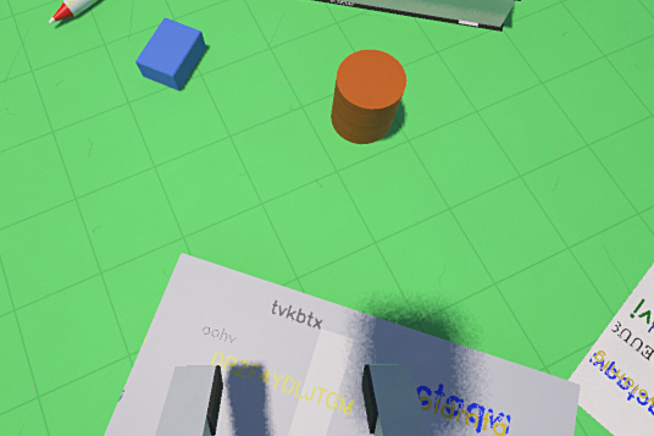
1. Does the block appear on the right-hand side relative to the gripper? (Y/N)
N
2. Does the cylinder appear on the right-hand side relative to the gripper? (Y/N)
Y
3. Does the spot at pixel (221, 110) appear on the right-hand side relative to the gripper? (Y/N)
N
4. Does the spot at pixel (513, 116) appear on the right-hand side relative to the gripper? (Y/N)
Y
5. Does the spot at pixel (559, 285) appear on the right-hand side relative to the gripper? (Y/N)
Y
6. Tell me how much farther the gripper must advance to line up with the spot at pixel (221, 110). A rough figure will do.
132 millimeters
